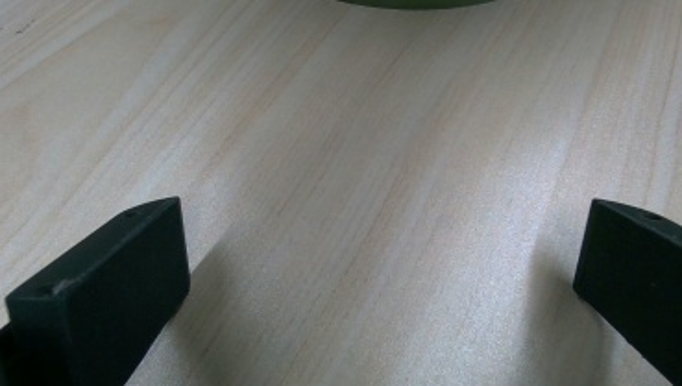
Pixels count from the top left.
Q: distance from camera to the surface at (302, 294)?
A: About 9.7 cm from the camera.
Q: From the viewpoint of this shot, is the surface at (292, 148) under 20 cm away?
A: yes
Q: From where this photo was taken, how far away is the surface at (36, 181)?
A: Close to 11.0 cm.
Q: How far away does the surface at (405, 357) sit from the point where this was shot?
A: Its depth is about 9.1 cm.
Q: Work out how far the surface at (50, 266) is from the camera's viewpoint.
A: The camera is 6.0 cm from the surface at (50, 266).
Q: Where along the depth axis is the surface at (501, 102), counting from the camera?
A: Close to 12.1 cm.
